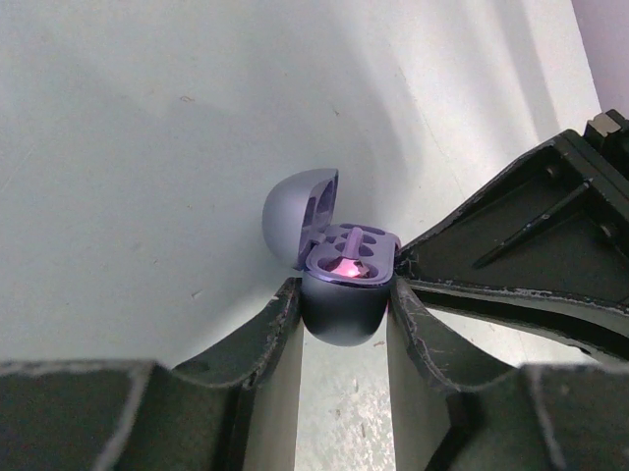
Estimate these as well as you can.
Input: Compare the spot at pixel (156, 276) with the spot at pixel (343, 152): which one is closer to the camera?
Output: spot at pixel (156, 276)
Input: Is the spot at pixel (499, 350) nearer to the camera than the spot at pixel (626, 27), or the other way round?
Output: spot at pixel (499, 350)
Input: I want to know how far the spot at pixel (329, 356) is from the camera. (in cm) Number only.
Output: 17.1
Input: Say which is nearer to the lens: the spot at pixel (600, 307) or the spot at pixel (418, 151).
Output: spot at pixel (600, 307)
